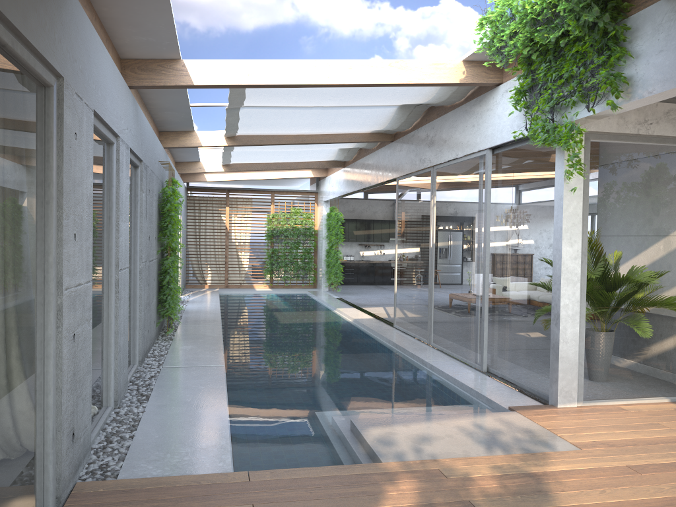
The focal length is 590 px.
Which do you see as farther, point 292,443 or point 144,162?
point 144,162

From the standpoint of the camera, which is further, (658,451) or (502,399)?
(502,399)

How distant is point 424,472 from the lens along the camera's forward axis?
3.99 m

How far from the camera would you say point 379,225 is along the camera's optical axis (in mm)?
20612

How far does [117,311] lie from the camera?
211 inches

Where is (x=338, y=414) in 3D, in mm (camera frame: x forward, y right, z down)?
(5571, 9, 1530)

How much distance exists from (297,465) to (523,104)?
4150 millimetres

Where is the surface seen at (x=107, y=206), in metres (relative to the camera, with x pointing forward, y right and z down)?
(5.17, -2.03, -0.42)

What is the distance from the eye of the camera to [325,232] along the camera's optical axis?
17.9 meters

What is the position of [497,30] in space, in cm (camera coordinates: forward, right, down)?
(579, 158, -221)

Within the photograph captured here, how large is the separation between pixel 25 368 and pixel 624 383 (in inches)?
209

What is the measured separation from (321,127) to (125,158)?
4516 millimetres

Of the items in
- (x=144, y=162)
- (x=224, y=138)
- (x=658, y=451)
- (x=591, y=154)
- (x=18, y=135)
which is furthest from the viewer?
(x=224, y=138)

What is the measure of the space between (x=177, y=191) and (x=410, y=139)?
396cm

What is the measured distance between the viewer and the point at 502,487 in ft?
12.3

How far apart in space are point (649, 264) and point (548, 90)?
202 cm

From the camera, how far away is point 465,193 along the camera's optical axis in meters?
7.77

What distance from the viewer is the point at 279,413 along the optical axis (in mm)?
5558

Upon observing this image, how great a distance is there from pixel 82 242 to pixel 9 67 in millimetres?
1440

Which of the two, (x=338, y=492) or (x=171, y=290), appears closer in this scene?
(x=338, y=492)

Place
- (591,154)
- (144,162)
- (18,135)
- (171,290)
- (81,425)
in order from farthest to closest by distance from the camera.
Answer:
(171,290) → (144,162) → (591,154) → (81,425) → (18,135)

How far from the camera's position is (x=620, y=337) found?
5.79 meters

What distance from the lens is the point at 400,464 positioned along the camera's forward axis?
4117 mm
